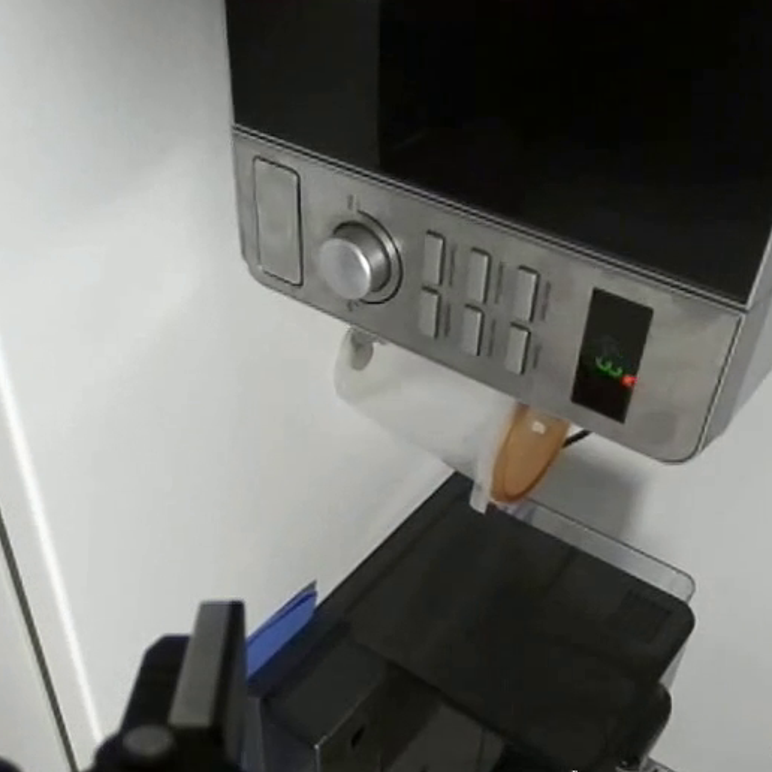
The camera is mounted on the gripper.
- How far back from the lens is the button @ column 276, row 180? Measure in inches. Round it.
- Approximately 19in
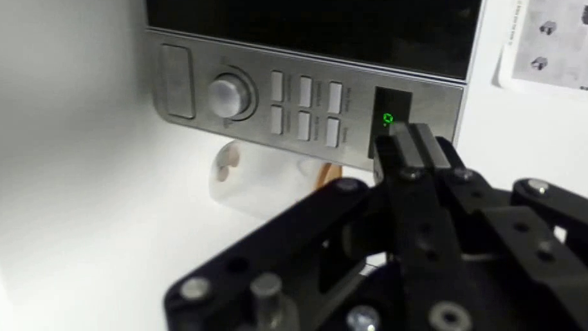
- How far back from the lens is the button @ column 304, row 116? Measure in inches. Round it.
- Approximately 13in
